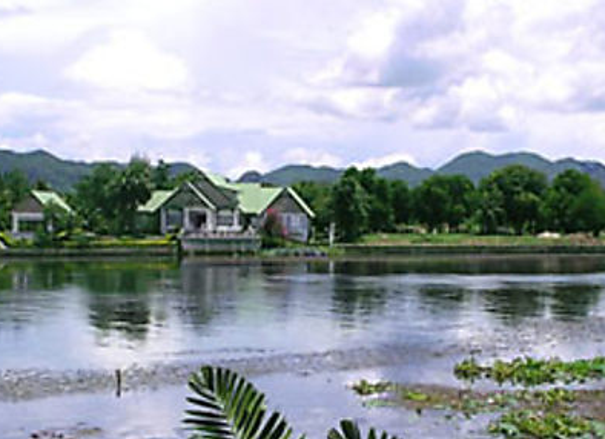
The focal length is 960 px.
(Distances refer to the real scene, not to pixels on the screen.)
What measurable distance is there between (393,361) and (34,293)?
27.6 meters

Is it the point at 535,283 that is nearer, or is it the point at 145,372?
the point at 145,372

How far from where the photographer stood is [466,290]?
5421 centimetres

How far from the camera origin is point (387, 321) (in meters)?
37.6

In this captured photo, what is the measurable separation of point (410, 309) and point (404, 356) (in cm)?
1471

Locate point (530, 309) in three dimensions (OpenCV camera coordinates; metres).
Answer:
(10.45, 4.11, 43.37)

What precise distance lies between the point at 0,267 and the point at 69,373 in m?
49.3

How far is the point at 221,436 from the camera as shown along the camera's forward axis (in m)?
7.07

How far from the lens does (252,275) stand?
68.9m

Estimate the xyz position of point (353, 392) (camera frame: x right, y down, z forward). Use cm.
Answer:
(120, 403, 2214)

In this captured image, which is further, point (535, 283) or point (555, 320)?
point (535, 283)

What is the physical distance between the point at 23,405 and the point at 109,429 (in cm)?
322

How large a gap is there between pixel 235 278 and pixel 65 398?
43598 mm

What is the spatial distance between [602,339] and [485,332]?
412 centimetres

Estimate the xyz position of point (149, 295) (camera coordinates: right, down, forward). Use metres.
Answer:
(-7.88, 3.95, 49.90)

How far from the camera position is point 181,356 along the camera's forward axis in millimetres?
28161

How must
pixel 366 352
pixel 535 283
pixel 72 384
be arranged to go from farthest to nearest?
pixel 535 283, pixel 366 352, pixel 72 384

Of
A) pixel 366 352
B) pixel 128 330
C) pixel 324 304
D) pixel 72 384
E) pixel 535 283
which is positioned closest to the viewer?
pixel 72 384

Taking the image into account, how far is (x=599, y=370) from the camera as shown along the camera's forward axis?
24394 millimetres

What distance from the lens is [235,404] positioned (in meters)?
7.02

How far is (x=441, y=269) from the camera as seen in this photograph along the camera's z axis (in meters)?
78.2

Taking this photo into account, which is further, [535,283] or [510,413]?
[535,283]

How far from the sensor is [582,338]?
107 ft
